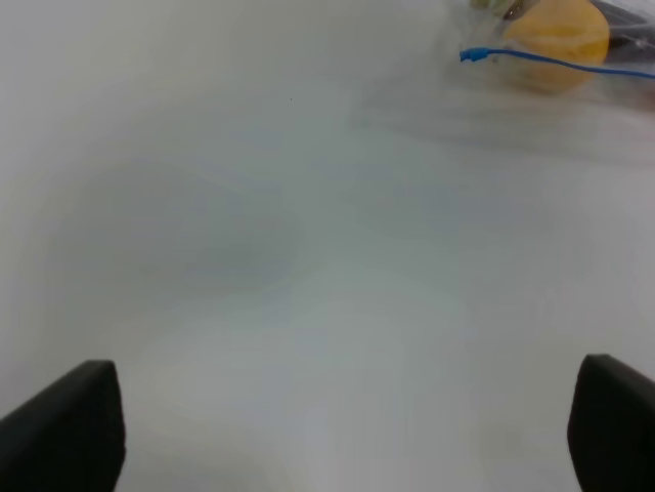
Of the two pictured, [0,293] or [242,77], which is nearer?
[0,293]

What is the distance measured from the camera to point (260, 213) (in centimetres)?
47.0

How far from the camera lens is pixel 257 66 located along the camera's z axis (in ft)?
1.87

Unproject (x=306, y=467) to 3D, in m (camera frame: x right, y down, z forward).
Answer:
(-0.015, 0.126, 0.360)

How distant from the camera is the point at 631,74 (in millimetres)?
544

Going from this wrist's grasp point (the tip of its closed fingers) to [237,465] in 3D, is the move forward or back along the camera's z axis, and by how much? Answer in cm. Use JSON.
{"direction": "forward", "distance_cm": 23.5}

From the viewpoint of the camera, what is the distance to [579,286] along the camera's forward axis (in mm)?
448

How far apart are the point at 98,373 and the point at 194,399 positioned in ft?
0.92

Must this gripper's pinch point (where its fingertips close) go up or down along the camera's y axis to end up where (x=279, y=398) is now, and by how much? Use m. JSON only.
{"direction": "down", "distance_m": 0.061}

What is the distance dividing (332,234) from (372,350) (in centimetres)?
9.9

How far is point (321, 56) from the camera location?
0.58 metres

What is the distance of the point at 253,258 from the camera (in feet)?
1.46

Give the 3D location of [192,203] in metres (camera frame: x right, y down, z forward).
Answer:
(-0.106, -0.035, 0.471)

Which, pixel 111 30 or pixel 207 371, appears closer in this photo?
pixel 207 371

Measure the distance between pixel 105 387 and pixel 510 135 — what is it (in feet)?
1.58

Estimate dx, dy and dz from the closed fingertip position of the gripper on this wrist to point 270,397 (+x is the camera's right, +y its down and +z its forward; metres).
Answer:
(-0.042, 0.061, 0.261)

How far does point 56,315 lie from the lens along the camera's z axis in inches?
16.13

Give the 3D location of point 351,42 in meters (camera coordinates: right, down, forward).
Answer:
(0.018, -0.199, 0.600)

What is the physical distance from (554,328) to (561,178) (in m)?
0.14

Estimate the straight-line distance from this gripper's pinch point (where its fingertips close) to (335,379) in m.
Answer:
0.28

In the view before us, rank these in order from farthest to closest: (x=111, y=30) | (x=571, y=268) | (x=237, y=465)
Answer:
(x=111, y=30) > (x=571, y=268) > (x=237, y=465)

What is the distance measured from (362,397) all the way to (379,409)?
13 mm

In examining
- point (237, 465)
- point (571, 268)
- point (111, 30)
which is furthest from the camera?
point (111, 30)

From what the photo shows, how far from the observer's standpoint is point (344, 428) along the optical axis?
0.38 meters

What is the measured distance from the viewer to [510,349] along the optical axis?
41.5cm

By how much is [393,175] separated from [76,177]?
246 mm
